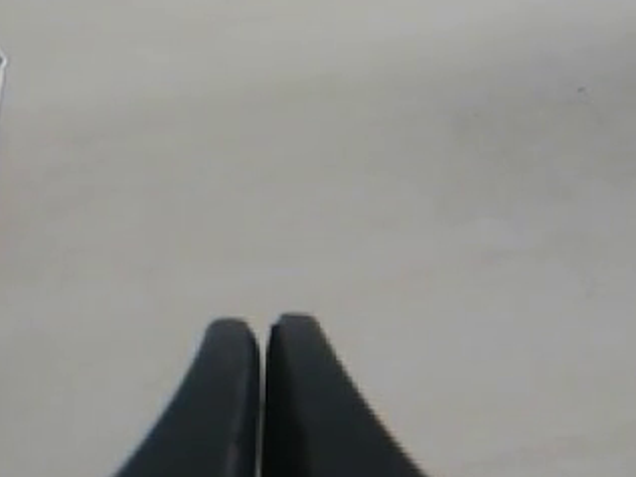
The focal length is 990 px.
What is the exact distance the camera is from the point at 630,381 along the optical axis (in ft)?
1.077

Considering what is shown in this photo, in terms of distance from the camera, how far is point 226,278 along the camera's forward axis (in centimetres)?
38.1

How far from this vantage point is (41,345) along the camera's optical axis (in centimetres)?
36.7

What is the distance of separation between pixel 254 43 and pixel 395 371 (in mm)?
223

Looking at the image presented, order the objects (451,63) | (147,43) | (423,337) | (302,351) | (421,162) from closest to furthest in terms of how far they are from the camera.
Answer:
(302,351)
(423,337)
(421,162)
(451,63)
(147,43)

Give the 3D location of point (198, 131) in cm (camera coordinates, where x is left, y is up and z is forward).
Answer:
(5.5, 4.9, 45.0)

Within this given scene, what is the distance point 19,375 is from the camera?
1.173 feet

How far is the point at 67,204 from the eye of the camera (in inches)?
16.66

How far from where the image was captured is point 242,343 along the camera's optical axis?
0.362 ft

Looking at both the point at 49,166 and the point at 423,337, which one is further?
the point at 49,166

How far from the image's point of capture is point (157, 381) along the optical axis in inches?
13.73

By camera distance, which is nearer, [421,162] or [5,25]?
[421,162]

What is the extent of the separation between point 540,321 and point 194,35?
25.6cm

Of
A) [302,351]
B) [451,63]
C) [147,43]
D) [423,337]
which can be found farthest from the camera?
[147,43]

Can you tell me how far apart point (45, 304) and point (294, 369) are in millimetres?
296

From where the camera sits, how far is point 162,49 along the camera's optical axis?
1.663 feet

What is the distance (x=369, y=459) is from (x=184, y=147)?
0.366 m

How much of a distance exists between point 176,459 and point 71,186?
1.185 feet

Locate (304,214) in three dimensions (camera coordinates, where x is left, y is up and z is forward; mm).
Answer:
(5, 10, 402)

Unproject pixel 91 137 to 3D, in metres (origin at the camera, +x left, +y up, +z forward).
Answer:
(0.106, 0.047, 0.456)

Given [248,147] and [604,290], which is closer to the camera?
[604,290]

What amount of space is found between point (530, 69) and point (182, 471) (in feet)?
1.310

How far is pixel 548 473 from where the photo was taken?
1.008 feet
